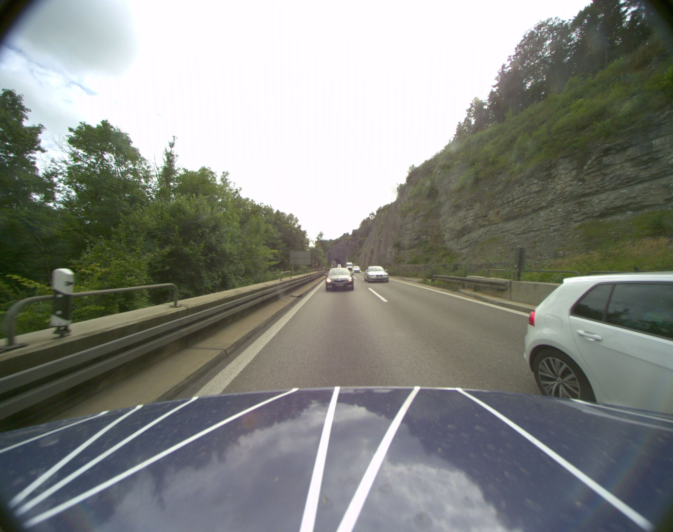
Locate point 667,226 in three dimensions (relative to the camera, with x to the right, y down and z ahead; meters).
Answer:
(20.40, -2.59, 14.64)

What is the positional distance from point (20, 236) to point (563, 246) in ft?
124

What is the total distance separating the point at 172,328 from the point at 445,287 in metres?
14.4

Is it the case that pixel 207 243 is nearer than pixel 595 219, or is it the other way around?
pixel 207 243

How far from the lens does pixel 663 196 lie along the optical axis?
16242 mm

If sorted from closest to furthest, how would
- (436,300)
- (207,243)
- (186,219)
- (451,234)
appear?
1. (436,300)
2. (186,219)
3. (207,243)
4. (451,234)

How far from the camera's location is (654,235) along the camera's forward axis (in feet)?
49.1

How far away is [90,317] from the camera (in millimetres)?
7985

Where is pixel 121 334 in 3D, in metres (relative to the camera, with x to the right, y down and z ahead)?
(-2.77, 0.85, 3.02)

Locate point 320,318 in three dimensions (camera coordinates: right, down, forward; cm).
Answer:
(-57, 160, 766)

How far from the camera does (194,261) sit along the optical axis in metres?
12.4

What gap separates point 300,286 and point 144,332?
12.3m

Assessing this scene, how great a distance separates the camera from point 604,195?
62.6 ft

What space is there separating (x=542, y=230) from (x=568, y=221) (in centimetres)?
220

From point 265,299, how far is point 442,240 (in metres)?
36.1

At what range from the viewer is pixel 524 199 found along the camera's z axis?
2434cm

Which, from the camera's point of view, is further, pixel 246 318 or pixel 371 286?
pixel 371 286

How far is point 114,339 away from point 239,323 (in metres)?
3.47

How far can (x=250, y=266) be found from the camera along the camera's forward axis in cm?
2337

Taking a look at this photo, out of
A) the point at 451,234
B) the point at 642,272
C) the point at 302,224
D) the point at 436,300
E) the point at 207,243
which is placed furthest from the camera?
the point at 302,224

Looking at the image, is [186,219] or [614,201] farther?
[614,201]

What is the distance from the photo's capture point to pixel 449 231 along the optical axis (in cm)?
3691

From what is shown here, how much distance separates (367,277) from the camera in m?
22.4
